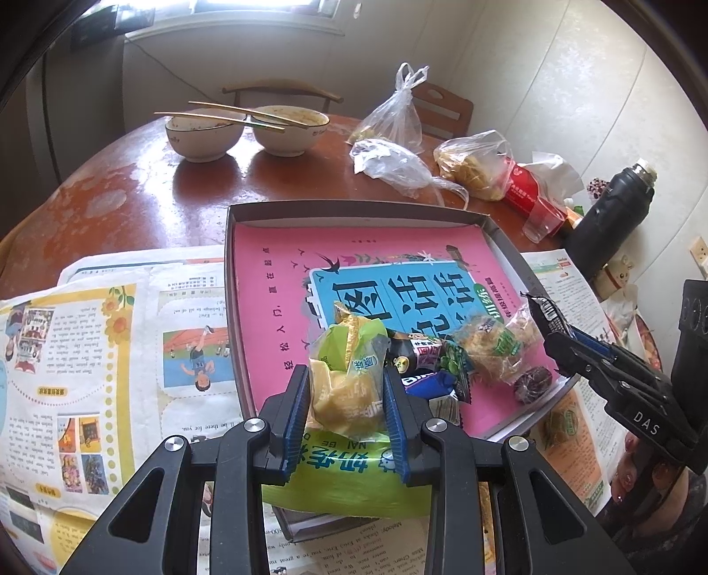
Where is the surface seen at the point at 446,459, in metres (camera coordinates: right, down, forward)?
(0.026, 0.042, 0.062)

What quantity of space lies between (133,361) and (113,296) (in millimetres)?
64

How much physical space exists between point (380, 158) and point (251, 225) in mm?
205

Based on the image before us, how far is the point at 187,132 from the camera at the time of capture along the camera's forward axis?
0.236 meters

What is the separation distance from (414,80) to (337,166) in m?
0.211

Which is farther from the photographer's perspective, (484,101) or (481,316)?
(484,101)

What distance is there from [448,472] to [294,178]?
0.341m

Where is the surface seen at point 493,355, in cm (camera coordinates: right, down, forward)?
(10.5, 3.8, 17.6)

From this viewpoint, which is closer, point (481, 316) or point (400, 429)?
point (400, 429)

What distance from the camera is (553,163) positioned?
1.246 feet

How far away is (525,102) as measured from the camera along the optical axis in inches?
28.05

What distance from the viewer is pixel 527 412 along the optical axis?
6.88 inches

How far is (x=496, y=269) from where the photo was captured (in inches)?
11.23

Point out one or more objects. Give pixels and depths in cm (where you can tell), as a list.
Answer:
- yellow-green snack packet (345,381): 10.4 cm
- green packet (350,480): 8.6 cm
- black flask (611,217)
- grey tray (350,210): 24.5 cm

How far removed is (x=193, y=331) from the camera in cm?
16.7

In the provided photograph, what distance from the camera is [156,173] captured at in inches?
10.37

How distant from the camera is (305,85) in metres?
0.871

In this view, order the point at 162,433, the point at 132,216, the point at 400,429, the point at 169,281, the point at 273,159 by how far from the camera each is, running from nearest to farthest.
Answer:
1. the point at 400,429
2. the point at 162,433
3. the point at 169,281
4. the point at 132,216
5. the point at 273,159
